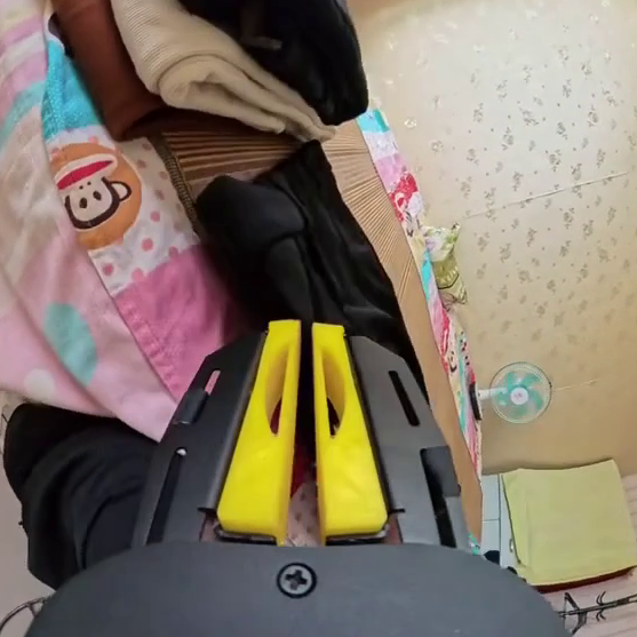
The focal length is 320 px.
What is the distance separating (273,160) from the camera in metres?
0.396

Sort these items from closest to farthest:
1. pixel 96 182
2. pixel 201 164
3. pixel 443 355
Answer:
pixel 96 182 < pixel 201 164 < pixel 443 355

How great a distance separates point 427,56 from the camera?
4.248 feet

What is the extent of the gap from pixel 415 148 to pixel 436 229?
0.465 meters

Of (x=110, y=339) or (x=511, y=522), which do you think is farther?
(x=511, y=522)

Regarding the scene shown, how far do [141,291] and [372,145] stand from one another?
104.3 centimetres

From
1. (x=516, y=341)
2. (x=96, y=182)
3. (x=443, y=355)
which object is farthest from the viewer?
(x=516, y=341)

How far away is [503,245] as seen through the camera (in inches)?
63.79

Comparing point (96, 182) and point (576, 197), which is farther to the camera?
point (576, 197)

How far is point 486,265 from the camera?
1.699 m

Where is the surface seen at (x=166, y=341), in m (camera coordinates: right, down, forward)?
(-0.112, 0.016, 0.222)

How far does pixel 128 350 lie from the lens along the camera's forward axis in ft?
0.698

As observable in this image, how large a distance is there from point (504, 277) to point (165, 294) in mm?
1908

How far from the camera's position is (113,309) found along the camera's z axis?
203 millimetres

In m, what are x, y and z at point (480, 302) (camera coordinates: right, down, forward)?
(0.973, -0.100, 1.800)

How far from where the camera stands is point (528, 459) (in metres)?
2.165

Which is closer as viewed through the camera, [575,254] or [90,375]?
[90,375]

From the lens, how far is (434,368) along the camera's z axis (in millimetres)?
1012

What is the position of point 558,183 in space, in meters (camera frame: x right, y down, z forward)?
(1.285, -0.729, 1.364)

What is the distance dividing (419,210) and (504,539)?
230.0cm

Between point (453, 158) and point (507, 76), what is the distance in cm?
55.6

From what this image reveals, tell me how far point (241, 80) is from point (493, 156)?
170.7cm

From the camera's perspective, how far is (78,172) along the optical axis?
0.171 m
